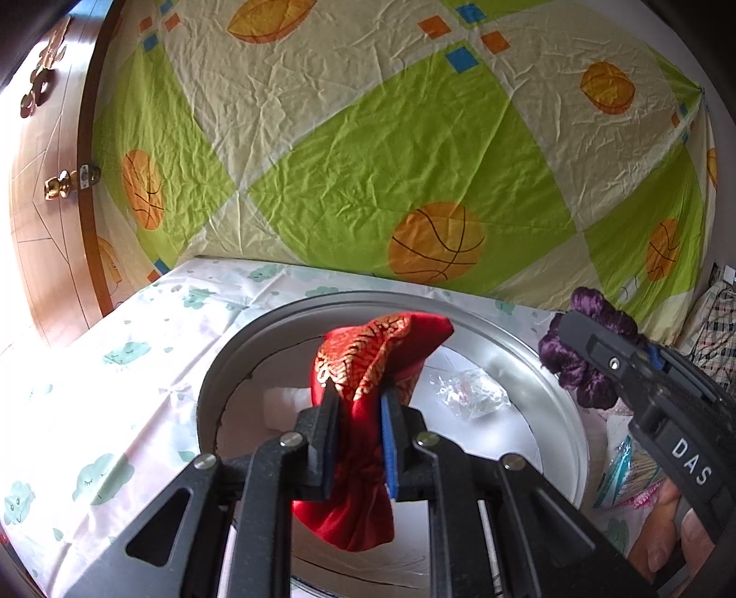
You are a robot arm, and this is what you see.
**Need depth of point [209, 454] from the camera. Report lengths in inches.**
2.7 inches

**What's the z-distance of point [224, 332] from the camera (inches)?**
11.8 inches

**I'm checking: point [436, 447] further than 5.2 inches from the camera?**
no

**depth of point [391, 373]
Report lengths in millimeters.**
120 millimeters

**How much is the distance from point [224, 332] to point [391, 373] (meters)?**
0.249 meters

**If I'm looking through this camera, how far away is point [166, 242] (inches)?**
17.9 inches

